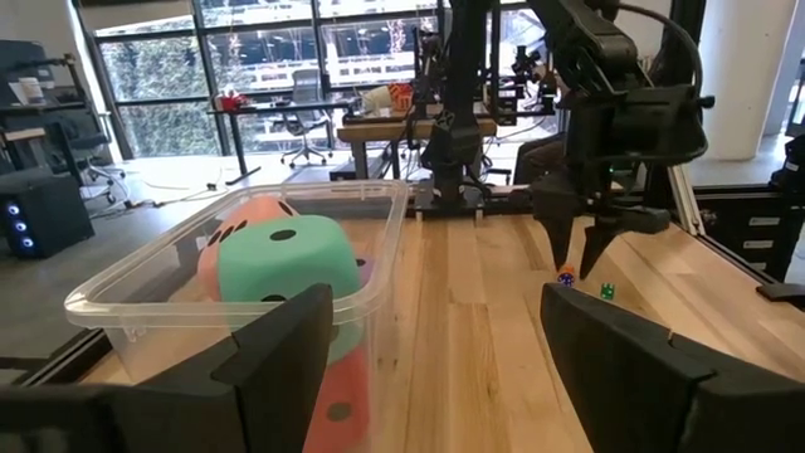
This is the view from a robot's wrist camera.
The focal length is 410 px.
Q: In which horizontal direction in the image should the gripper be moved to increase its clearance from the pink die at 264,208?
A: right
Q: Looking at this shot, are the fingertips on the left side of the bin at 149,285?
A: no
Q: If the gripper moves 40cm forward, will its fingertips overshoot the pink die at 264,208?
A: yes
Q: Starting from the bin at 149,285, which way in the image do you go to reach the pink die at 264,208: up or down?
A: up
